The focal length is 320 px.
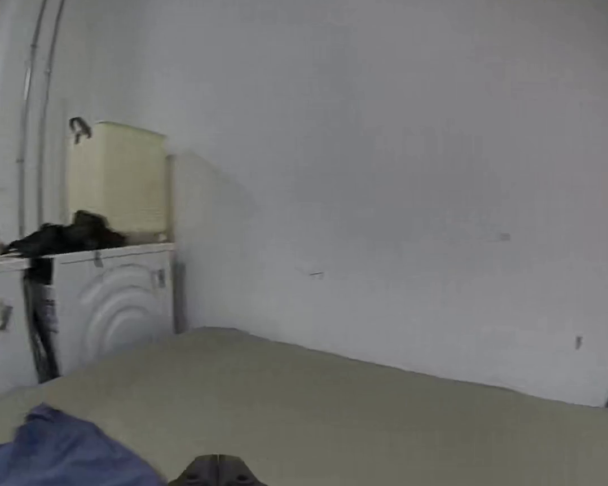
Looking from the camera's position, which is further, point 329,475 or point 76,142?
point 76,142

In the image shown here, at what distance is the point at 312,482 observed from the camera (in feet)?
1.38

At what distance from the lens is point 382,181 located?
108.7 centimetres

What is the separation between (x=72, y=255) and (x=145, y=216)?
0.44m

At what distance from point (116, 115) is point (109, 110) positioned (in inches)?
4.08

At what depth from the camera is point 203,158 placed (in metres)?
1.37

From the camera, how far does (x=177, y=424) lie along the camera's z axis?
1.757 feet

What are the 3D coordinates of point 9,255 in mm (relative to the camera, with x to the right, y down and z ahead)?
(-912, -16, 718)

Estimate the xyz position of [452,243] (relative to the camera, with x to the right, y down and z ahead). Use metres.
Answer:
(0.485, -0.019, 0.999)

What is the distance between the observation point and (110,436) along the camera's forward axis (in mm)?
448

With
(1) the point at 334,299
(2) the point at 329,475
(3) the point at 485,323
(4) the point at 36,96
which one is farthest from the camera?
(4) the point at 36,96

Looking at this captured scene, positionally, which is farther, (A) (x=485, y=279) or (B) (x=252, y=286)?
(B) (x=252, y=286)

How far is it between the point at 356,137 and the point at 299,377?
2.677 ft

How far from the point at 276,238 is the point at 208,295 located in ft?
1.36

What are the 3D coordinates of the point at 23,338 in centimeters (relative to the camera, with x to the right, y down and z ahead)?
(-78.2, 23.3, 62.9)

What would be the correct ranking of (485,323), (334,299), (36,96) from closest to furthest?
(485,323) < (334,299) < (36,96)

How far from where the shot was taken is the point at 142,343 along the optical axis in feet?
3.57

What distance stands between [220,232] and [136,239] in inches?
13.95

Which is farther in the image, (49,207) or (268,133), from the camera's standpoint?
(49,207)

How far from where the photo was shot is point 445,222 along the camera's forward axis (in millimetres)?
1010

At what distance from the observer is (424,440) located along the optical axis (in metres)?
0.57

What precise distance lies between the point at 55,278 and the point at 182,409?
1.863 ft

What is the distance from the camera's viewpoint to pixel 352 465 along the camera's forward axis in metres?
0.48
